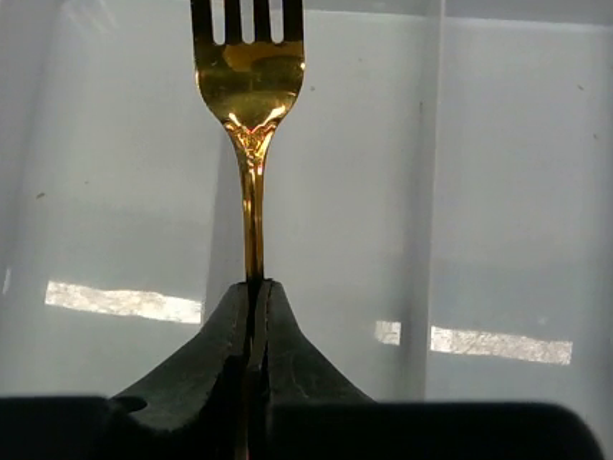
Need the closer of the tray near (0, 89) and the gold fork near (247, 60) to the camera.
the gold fork
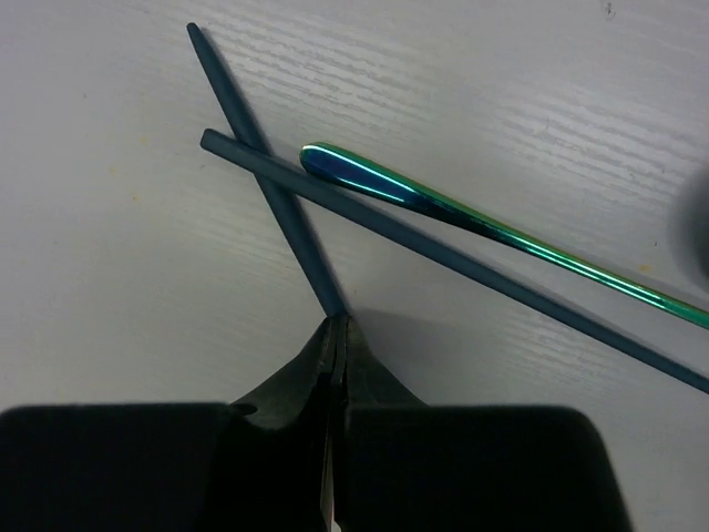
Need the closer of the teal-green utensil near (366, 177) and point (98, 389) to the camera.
the teal-green utensil near (366, 177)
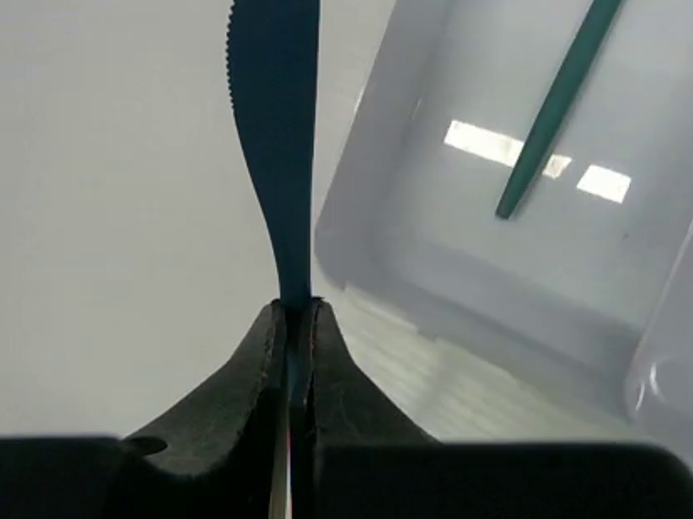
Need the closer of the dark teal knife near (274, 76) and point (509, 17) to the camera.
the dark teal knife near (274, 76)
